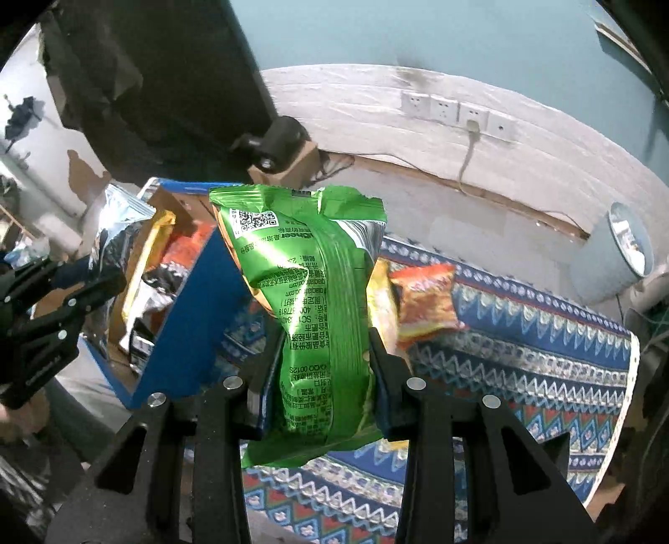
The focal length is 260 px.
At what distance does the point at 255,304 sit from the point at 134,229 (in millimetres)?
206

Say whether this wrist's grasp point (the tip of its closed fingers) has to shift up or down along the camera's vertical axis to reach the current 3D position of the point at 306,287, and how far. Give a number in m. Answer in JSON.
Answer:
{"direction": "up", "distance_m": 0.031}

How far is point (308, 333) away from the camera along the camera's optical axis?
8.2 cm

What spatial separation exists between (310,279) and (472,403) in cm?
6.8

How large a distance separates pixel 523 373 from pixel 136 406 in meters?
0.452

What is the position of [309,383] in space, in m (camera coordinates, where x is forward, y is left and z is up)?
(0.079, 0.005, -0.037)

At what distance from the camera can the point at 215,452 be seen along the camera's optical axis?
4.6 centimetres

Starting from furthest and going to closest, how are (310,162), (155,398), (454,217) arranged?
(310,162) → (454,217) → (155,398)

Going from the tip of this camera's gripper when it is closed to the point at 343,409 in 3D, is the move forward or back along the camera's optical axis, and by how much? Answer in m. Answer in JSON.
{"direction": "back", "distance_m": 0.048}

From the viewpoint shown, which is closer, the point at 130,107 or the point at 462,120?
the point at 130,107

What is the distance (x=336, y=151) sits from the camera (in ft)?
3.089

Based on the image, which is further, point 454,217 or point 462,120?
point 454,217

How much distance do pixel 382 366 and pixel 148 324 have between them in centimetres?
35.8

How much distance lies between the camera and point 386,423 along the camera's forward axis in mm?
65

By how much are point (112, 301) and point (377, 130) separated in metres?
0.860

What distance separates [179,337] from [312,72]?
0.819m

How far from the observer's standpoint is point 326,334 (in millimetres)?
82

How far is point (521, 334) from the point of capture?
24.3 cm

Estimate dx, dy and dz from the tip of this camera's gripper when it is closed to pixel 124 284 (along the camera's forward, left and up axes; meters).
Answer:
(0.021, 0.149, 0.026)

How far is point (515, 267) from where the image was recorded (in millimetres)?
633

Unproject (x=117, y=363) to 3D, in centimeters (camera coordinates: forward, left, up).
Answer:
(27.7, 31.0, -13.9)

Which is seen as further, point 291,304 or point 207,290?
point 207,290

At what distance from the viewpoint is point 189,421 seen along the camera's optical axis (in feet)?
0.203

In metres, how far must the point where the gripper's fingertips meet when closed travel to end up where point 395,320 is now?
0.158

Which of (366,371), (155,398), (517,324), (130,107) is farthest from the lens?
(130,107)

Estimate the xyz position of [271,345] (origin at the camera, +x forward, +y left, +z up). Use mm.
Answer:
(90, 19, -27)

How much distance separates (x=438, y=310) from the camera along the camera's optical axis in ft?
0.801
